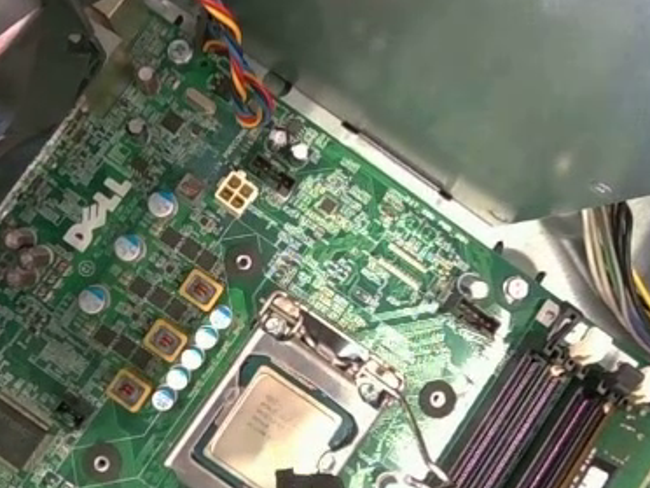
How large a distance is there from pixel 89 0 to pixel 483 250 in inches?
5.77

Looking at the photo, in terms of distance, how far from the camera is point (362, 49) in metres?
0.174

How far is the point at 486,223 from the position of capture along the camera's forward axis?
0.239 metres

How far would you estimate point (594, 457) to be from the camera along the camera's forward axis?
0.215 metres

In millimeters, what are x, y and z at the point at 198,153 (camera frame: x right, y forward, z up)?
(-41, 218, 29)

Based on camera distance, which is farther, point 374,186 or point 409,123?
point 374,186

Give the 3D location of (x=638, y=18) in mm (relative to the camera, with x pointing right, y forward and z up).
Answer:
(47, 106, 34)

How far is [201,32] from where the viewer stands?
216 mm

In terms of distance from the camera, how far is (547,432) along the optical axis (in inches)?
8.81

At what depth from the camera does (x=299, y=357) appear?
213mm

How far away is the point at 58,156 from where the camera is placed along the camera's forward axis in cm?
21.1

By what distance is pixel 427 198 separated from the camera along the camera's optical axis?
23.3cm

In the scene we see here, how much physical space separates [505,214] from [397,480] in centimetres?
9.0

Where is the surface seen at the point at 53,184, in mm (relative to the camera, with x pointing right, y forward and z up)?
(-85, 210, 19)

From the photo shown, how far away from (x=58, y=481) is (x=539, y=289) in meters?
0.163

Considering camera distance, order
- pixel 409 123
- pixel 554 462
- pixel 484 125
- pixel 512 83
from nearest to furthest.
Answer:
pixel 512 83 < pixel 484 125 < pixel 409 123 < pixel 554 462

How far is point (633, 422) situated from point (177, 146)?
161 millimetres

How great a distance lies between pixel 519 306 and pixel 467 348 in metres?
0.022

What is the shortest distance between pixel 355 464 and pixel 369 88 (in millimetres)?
115

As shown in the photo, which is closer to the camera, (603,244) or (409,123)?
(409,123)

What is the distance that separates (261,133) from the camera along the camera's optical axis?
0.724 feet

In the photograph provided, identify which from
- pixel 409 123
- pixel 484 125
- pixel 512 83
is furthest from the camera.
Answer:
pixel 409 123

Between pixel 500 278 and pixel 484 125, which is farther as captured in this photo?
pixel 500 278
